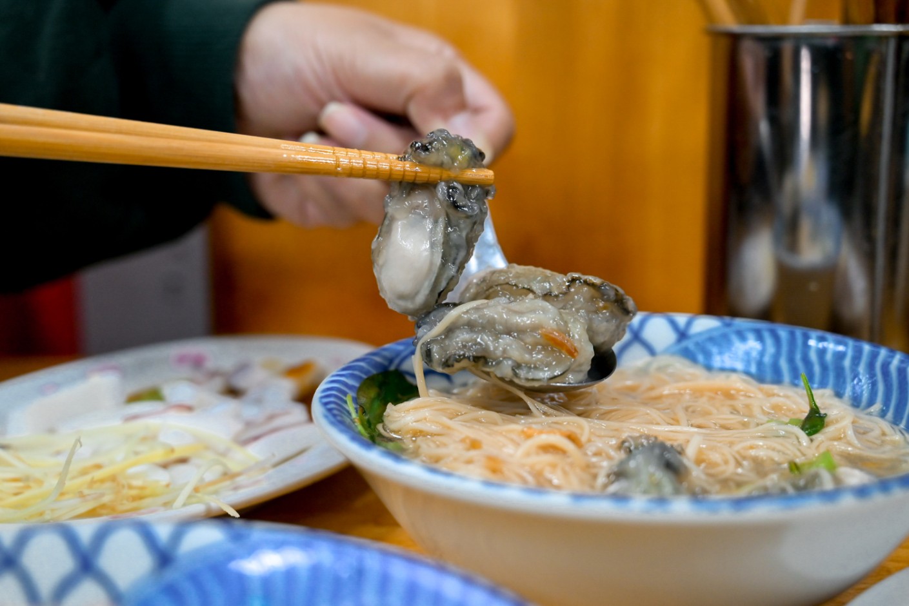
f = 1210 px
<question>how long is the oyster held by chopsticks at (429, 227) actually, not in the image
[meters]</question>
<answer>That's around 0.046 m.</answer>
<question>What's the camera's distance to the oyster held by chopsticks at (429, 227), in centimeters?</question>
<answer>I'd estimate 30.0 cm.</answer>
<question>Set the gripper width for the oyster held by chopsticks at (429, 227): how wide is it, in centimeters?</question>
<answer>I'd say 2.3 cm.</answer>
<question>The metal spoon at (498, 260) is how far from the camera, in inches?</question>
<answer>I'd estimate 14.1 in.</answer>
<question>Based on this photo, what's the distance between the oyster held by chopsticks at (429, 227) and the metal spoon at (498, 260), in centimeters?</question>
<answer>Around 6.2 cm.</answer>
